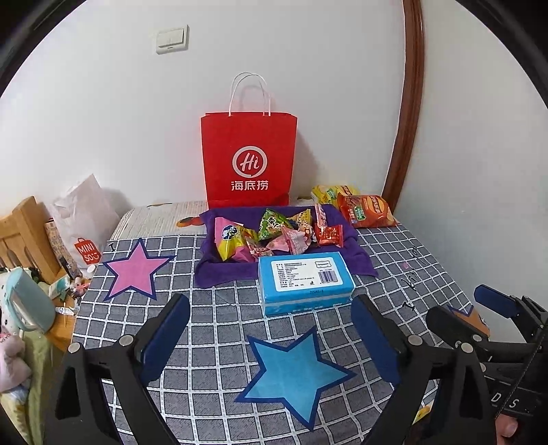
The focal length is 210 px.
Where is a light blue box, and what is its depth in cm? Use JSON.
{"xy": [294, 283], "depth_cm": 32.6}
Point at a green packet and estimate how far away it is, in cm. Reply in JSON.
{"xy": [273, 221], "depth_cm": 45.4}
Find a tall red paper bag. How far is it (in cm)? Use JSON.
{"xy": [248, 150], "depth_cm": 46.7}
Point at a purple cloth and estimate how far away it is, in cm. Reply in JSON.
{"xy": [210, 272], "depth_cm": 37.4}
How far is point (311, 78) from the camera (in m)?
0.473
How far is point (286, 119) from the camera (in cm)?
43.5
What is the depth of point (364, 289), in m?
0.389
